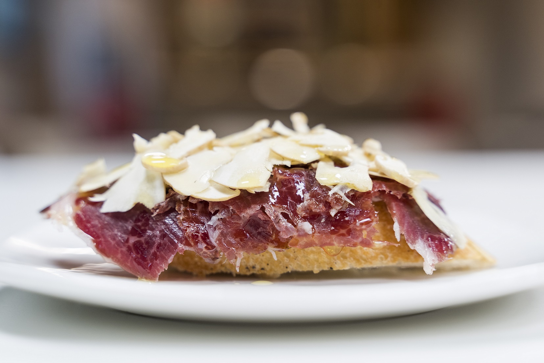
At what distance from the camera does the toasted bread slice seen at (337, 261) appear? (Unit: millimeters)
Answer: It's about 173 millimeters away.
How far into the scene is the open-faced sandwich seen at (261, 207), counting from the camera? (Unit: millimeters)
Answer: 168 millimeters, roughly.
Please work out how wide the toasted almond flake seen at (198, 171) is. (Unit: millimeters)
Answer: 12 millimeters wide.
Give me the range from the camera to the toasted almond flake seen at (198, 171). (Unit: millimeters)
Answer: I'd say 174 millimeters.
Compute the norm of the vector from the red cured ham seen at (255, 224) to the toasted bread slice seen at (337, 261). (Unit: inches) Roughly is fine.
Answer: Roughly 1 inch in a straight line.
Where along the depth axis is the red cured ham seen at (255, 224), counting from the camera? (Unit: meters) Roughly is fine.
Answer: It's roughly 0.17 meters from the lens.
